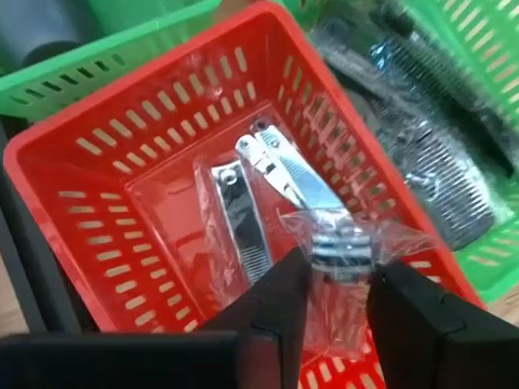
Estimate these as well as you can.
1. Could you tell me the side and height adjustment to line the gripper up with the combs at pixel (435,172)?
right 5.2 cm, then up 0.8 cm
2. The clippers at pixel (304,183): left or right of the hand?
left
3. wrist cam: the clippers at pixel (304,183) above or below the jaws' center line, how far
up 0.3 cm
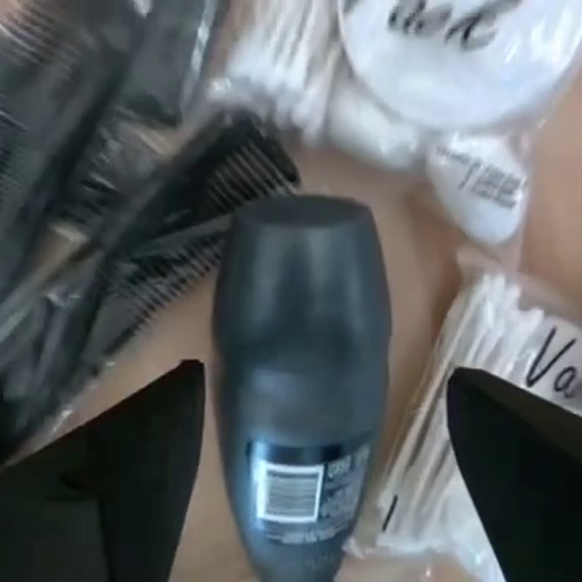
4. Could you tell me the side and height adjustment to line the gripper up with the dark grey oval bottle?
left 0.6 cm, then up 0.2 cm
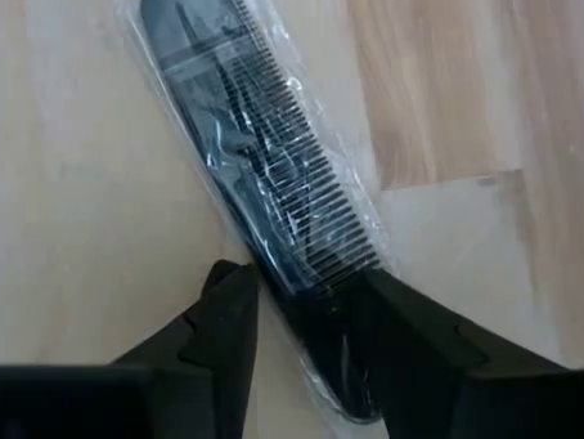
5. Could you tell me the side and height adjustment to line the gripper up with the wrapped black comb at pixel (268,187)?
left 1.0 cm, then up 2.3 cm
